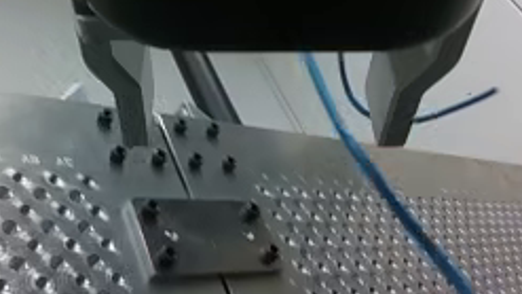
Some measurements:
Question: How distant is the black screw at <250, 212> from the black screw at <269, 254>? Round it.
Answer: 0.03 m.

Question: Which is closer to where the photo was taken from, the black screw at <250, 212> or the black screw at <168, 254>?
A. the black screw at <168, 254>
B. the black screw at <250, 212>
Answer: A.

